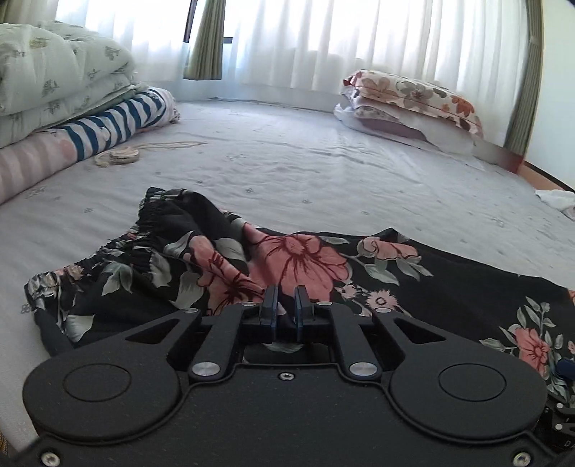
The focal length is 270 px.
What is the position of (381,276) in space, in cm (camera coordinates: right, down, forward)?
(8.1, 4.4, 21.8)

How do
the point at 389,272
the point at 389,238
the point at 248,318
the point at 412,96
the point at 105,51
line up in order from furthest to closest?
the point at 412,96
the point at 105,51
the point at 389,238
the point at 389,272
the point at 248,318

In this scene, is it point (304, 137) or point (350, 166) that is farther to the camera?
point (304, 137)

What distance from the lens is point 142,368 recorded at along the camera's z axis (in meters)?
0.054

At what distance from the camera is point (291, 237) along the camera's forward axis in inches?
9.26

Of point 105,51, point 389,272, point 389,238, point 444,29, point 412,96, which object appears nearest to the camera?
point 389,272

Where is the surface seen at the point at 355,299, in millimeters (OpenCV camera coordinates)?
(52, 57, 194)

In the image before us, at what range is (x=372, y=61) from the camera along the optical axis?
136.4 centimetres

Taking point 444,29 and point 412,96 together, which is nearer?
point 412,96

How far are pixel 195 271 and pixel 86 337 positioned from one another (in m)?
0.094

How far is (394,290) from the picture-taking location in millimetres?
203

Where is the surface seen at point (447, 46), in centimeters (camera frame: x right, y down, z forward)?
(102.8, -114.2, 120.5)

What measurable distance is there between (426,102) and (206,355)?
4.344ft

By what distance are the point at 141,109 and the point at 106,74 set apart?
18.4cm

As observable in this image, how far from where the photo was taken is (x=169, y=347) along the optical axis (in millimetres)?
65

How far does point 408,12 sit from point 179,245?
1.830 metres

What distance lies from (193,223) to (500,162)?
2.074 metres

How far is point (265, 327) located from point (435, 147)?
131.5 cm

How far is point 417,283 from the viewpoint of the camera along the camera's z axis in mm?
211

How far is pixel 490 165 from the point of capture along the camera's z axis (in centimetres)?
132.6

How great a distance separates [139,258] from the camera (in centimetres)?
17.9

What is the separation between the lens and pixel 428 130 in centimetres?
108.7

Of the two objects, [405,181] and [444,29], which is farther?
[444,29]
